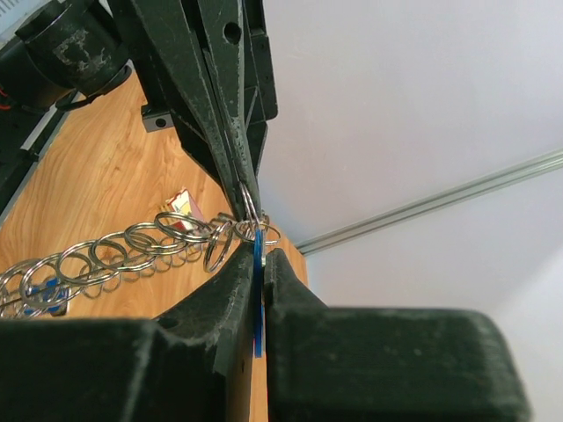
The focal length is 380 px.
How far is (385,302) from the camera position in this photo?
88.5cm

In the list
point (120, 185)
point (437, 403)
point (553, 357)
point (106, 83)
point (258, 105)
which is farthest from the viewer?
point (553, 357)

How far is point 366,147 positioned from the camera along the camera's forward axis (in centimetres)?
85.1

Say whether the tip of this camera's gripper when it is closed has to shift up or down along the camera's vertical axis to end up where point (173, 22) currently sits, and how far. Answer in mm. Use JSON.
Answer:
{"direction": "up", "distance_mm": 98}

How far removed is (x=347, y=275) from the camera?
0.980 metres

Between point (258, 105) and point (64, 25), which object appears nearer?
point (258, 105)

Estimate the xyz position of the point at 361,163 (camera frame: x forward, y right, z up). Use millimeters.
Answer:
(884, 188, 110)

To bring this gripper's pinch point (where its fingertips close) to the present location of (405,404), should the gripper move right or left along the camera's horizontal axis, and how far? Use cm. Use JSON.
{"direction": "right", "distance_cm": 1.7}

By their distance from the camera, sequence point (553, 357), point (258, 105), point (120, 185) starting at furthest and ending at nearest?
point (553, 357) > point (120, 185) > point (258, 105)

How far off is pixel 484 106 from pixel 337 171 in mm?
336

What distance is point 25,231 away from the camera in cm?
36.4

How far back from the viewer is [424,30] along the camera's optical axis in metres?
0.669

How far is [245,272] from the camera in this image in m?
0.112

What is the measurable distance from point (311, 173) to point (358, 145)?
128mm

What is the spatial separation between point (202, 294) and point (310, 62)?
683mm

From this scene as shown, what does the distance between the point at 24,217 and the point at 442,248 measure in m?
0.832

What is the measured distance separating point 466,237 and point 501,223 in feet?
0.265

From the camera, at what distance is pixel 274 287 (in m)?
0.099

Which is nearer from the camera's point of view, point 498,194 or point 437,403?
point 437,403

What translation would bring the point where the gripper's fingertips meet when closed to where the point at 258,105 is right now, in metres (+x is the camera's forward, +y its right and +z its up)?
(0.065, -0.005, 0.077)

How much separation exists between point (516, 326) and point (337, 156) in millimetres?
497

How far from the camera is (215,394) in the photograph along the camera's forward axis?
5.8 centimetres

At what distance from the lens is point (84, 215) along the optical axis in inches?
17.10

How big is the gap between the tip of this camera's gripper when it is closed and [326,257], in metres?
0.919

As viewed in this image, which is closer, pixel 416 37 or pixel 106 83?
pixel 106 83

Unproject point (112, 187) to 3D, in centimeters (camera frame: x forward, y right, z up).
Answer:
(49.1, -22.2, 3.1)

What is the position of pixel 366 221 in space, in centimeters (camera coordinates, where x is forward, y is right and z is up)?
(102.4, 23.0, -3.0)
